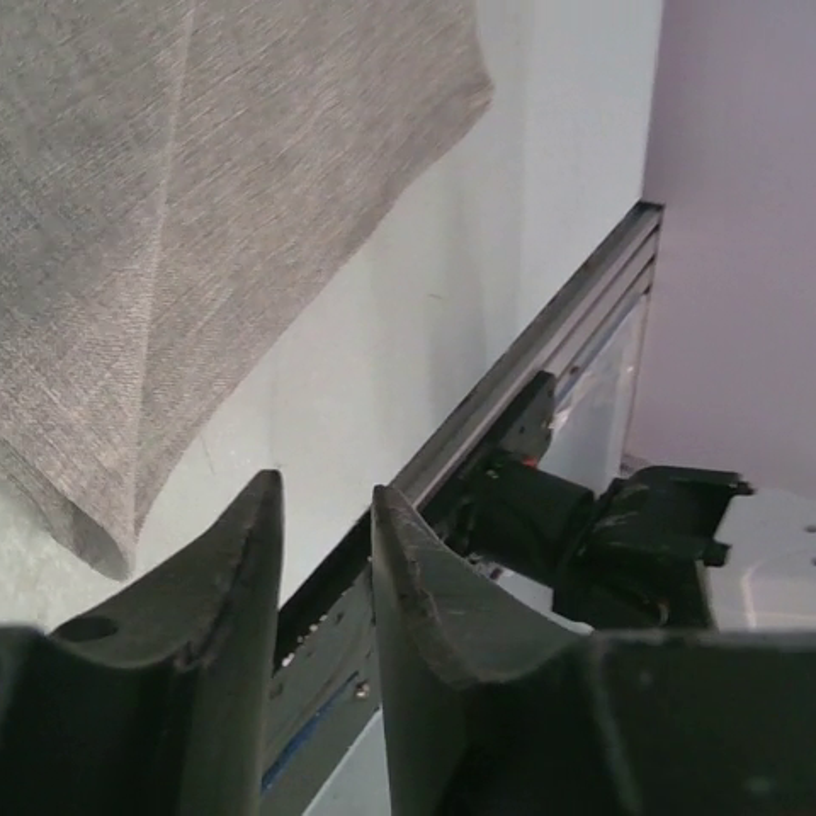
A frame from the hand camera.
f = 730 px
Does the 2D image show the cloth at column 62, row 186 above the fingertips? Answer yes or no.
Yes.
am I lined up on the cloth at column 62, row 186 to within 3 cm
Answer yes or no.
no
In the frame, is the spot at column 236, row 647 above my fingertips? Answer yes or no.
No.
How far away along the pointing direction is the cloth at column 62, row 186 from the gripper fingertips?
Close to 2.9 in.
